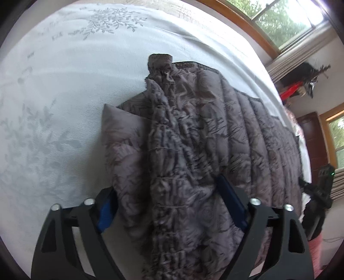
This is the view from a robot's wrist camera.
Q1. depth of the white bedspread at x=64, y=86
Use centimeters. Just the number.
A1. 10.8

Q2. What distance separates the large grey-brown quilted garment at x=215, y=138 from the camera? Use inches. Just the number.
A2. 4.5

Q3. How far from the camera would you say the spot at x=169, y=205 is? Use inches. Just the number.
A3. 3.2

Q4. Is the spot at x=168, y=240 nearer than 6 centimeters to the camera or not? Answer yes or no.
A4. No

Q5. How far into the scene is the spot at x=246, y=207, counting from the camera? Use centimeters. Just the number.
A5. 6.6

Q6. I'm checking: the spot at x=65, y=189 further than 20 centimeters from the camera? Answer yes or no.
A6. No

